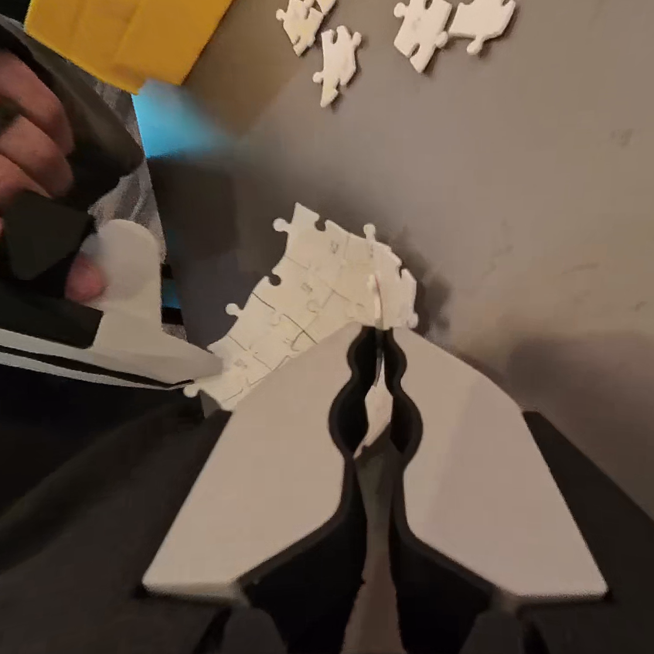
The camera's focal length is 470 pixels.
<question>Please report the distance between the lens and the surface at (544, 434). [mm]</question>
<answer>84 mm</answer>
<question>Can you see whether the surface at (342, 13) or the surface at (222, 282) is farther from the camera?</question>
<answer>The surface at (222, 282)</answer>
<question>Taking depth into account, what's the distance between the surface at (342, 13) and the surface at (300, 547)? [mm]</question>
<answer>273 mm</answer>
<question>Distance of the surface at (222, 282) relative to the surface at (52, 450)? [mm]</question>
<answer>143 mm</answer>
